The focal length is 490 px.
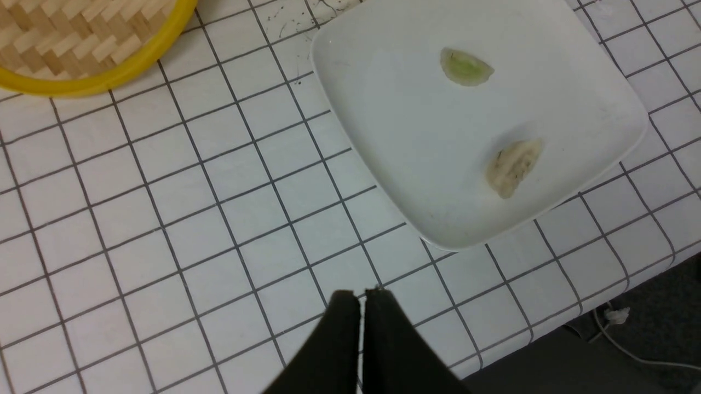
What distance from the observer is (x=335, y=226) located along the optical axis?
1.341 ft

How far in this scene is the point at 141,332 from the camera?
0.380 m

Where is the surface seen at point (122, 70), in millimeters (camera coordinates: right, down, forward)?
(-184, -107, 401)

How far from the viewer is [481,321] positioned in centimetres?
40.0

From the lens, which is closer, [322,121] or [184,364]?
[184,364]

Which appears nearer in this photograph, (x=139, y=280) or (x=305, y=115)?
(x=139, y=280)

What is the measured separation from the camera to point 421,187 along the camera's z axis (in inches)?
16.34

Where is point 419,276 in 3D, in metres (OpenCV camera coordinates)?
(0.056, 0.060, 0.404)

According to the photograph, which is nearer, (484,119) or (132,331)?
(132,331)

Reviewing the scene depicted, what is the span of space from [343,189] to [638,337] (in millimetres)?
1075

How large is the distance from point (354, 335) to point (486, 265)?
1.110ft

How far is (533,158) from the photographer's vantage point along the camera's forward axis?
0.416m

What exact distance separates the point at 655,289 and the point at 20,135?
1.311 meters

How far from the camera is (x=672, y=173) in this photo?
0.442 meters

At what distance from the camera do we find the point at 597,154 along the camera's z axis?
0.432 meters

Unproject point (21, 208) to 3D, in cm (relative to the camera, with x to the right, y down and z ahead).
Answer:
(-26.3, 0.4, 39.5)

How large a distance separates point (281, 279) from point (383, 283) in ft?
0.268

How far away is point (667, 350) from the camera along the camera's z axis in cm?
116.9

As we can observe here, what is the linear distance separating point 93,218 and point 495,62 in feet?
1.204

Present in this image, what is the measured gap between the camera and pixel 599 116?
43.9 centimetres

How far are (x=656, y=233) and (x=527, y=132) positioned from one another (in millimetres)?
140
